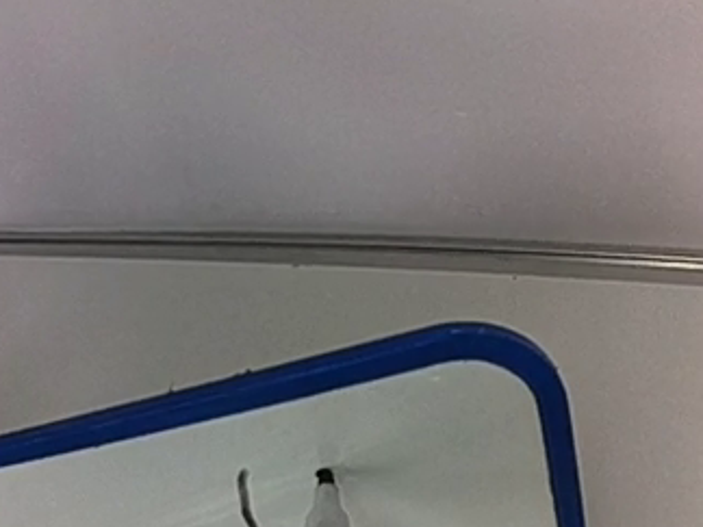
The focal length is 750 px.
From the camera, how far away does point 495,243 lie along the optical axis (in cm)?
53.6

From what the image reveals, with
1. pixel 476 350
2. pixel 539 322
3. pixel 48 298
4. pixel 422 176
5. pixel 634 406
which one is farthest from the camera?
pixel 48 298

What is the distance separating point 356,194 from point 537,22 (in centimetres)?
19.8

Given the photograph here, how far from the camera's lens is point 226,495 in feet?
0.47

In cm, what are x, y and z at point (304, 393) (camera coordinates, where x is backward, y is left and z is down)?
(-13.5, 0.8, 2.4)

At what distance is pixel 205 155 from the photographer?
0.59 metres

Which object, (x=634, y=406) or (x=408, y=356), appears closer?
(x=408, y=356)

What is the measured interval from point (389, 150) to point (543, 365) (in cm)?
40.9

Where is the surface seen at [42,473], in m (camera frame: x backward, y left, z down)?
(-0.141, 0.064, 0.043)

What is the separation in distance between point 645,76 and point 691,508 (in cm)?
25.1

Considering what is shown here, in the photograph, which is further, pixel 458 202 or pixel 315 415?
pixel 458 202

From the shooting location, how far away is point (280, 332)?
50.1cm

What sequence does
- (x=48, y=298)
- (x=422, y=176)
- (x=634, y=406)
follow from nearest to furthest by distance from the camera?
(x=634, y=406) → (x=422, y=176) → (x=48, y=298)

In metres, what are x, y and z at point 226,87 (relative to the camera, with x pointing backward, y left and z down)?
(-0.541, 0.092, -0.131)

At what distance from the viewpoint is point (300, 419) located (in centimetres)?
13.6

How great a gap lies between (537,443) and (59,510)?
0.329ft

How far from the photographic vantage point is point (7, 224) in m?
0.77

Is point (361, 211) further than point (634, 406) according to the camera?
Yes

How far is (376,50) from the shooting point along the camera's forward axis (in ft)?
1.57

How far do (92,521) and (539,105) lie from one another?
0.39 m

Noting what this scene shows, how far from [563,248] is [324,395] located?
1.341 feet

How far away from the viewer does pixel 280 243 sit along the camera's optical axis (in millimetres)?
610

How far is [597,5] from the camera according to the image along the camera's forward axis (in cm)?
40.4
